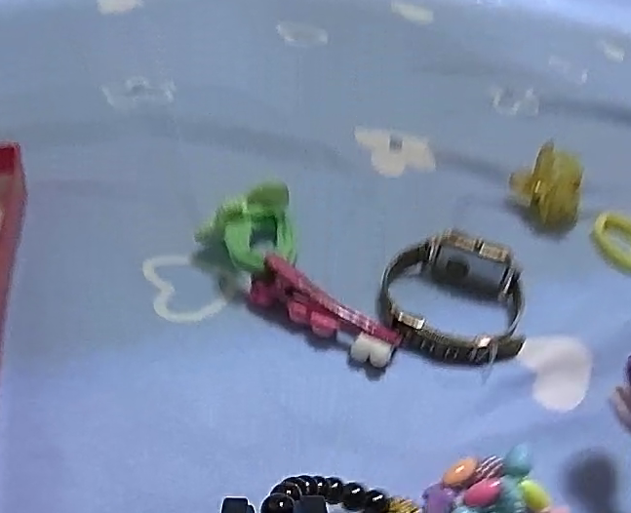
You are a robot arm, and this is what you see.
Of the spot at pixel (376, 208) and the spot at pixel (372, 403), the shallower in depth is the spot at pixel (372, 403).
Comparing the spot at pixel (17, 315) with the spot at pixel (369, 164), the object at greater depth is the spot at pixel (369, 164).
The camera is separated from the spot at pixel (528, 163) by 33.5 centimeters.
